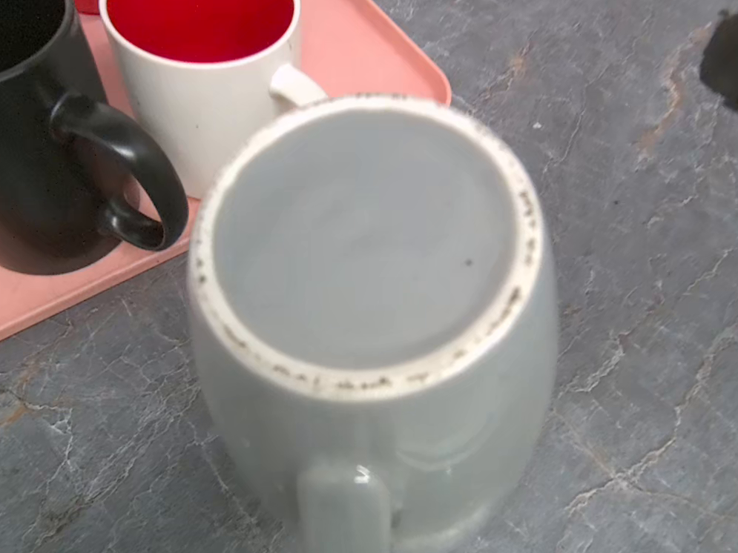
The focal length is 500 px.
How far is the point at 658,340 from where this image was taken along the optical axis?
10.37 inches

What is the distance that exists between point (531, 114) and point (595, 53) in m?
0.090

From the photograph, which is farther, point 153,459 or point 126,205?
point 126,205

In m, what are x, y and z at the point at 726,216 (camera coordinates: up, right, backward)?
(0.033, 0.217, -0.316)

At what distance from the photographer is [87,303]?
0.231 m

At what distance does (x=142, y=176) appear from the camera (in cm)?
18.6

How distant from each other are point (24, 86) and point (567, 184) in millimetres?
277

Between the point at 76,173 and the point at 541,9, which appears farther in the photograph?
the point at 541,9

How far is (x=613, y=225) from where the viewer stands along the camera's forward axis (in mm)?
300

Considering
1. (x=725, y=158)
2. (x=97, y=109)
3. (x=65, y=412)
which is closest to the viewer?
(x=97, y=109)

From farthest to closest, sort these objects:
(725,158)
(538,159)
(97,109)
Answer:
(725,158) > (538,159) > (97,109)

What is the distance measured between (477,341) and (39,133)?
186 millimetres

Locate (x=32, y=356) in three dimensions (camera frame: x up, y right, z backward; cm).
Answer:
(-3.4, -15.1, -21.4)

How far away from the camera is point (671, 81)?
379mm

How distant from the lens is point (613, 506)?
8.51 inches

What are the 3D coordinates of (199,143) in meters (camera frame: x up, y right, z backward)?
(0.056, -0.077, -0.227)

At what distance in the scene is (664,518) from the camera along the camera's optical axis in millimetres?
216

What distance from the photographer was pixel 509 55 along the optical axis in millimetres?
369

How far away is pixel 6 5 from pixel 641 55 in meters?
0.398

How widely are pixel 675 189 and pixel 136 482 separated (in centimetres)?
33.7

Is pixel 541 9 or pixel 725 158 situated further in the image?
pixel 541 9

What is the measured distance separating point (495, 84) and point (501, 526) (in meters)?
0.264

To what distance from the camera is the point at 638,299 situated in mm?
275
